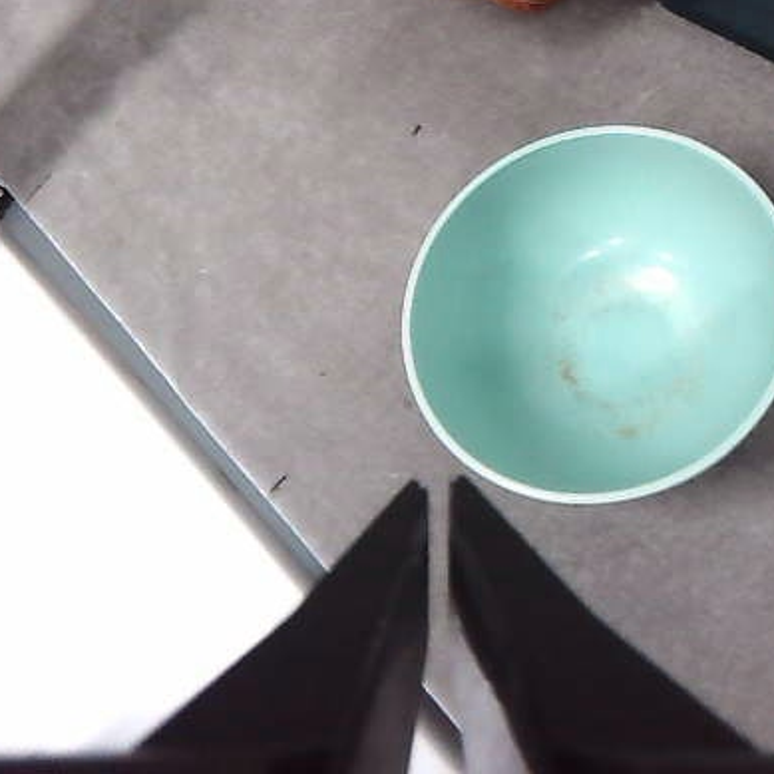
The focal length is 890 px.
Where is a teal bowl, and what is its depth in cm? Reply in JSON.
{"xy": [605, 291], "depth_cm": 32.5}
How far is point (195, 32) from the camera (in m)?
0.462
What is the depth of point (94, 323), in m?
0.419
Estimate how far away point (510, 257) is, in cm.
32.0
